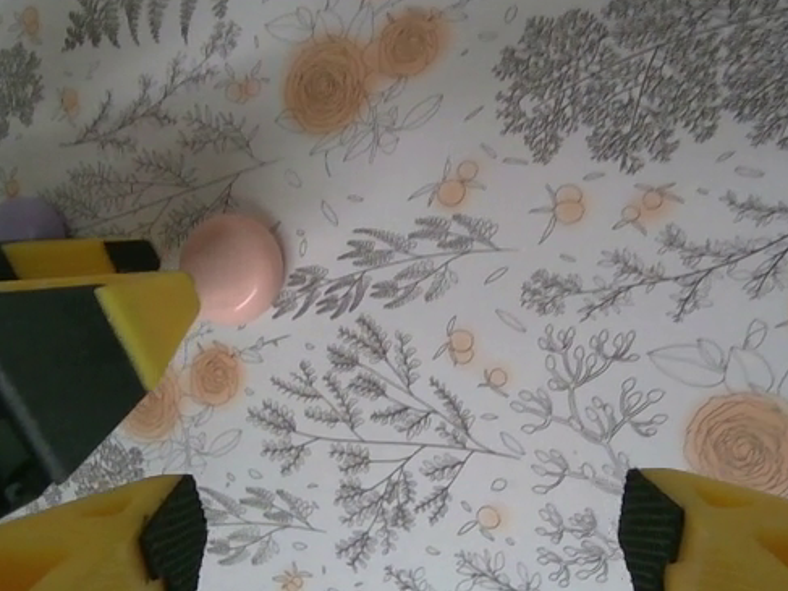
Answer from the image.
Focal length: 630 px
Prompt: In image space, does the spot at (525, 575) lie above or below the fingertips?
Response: Below.

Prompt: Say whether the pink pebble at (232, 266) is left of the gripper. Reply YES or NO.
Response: YES.

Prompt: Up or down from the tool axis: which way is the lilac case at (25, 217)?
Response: Down.

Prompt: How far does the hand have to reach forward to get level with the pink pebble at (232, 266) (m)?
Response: Approx. 0.181 m.

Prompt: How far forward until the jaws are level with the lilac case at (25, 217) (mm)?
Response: Approx. 229 mm.

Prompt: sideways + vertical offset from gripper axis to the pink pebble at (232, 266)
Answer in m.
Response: 0.076 m left, 0.048 m down.

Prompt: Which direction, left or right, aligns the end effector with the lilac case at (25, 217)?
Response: Left.

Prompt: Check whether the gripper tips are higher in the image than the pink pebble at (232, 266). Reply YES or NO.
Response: NO.

